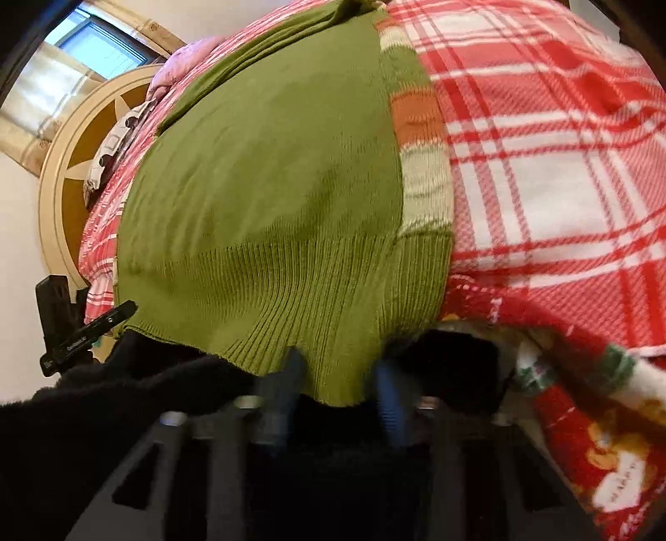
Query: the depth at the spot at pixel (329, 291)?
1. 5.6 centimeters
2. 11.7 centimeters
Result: 2. 11.7 centimeters
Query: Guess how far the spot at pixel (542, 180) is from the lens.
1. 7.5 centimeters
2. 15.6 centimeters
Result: 1. 7.5 centimeters
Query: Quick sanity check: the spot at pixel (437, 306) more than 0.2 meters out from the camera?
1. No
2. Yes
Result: 1. No
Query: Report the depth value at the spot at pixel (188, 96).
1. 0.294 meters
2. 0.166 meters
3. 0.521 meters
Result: 1. 0.294 meters
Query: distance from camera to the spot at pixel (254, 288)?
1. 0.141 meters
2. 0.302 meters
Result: 1. 0.141 meters
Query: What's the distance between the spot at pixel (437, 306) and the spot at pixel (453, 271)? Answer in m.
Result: 0.015 meters.
